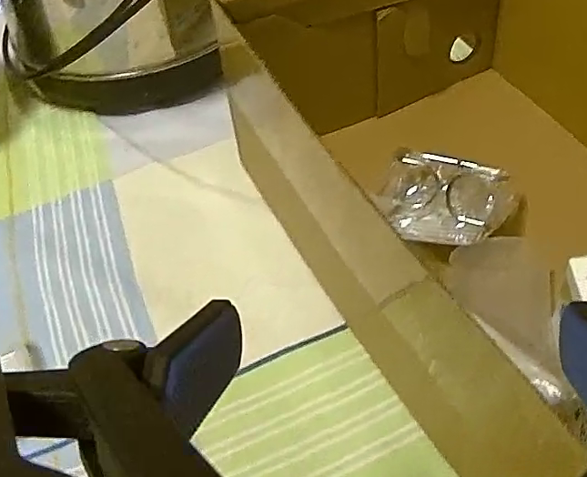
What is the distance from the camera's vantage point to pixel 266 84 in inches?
12.27

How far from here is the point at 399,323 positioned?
0.276 meters

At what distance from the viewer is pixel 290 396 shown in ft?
1.124

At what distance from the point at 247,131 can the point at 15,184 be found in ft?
0.619

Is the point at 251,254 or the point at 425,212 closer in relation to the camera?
the point at 425,212

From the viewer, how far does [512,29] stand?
45.1cm

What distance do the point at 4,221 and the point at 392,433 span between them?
0.949 ft

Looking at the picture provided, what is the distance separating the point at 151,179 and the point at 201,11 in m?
0.121

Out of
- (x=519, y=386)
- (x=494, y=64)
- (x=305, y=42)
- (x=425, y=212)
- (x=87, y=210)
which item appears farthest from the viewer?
(x=494, y=64)

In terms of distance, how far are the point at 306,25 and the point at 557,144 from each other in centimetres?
19.2

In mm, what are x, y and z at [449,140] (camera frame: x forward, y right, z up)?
(452, 106, 67)

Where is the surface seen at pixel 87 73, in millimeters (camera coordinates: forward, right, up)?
(466, -151, 114)

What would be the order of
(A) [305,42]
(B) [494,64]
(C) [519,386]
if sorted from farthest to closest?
(B) [494,64], (A) [305,42], (C) [519,386]

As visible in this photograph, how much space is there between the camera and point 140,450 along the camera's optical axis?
0.077m

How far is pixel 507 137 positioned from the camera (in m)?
0.449

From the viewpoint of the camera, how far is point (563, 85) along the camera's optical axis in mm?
428

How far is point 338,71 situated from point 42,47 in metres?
0.224

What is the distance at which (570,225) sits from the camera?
0.395 meters

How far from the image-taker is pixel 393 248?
0.240 meters

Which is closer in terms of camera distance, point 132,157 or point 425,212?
point 425,212

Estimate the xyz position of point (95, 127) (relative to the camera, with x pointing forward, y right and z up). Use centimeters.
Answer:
(49.2, -15.1, 7.9)

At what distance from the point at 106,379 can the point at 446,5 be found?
397 millimetres
